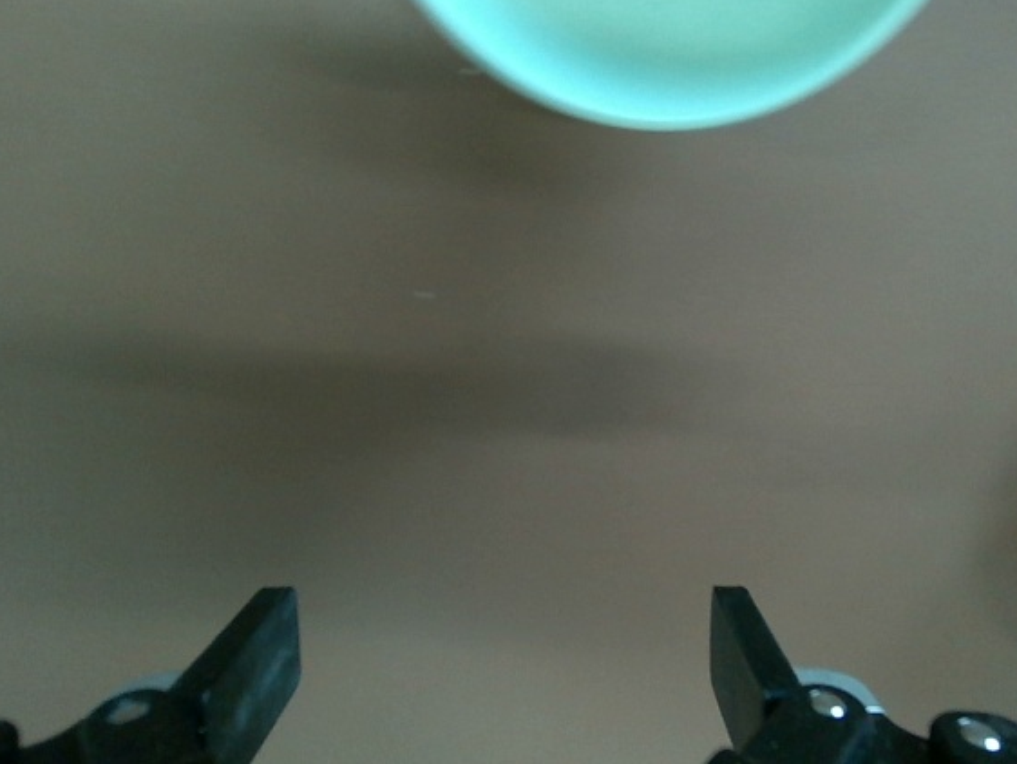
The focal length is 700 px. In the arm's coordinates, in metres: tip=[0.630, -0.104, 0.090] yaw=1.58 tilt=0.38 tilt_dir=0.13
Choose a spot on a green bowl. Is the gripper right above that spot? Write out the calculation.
Green bowl: pixel (630, 11)
Where the gripper would land: (507, 388)
Error right in the picture ≈ 0.040 m
Error up in the picture ≈ 0.123 m
Picture right, in the arm's axes = (cos(yaw), sin(yaw)) = (cos(1.58), sin(1.58)) = (-0.009, 1.000)
Picture up, in the arm's axes = (-sin(yaw), cos(yaw)) = (-1.000, -0.009)
Move = error right · picture right + error up · picture up = 0.040 · (-0.009, 1.000) + 0.123 · (-1.000, -0.009) = (-0.123, 0.039) m
Goal = tip + move = (0.630, -0.104) + (-0.123, 0.039) = (0.507, -0.065) m
Distance to move = √((-0.123)² + 0.039²) = 0.129 m
Lined up (within 0.02 m)? 0.129 ≥ 0.02, so no
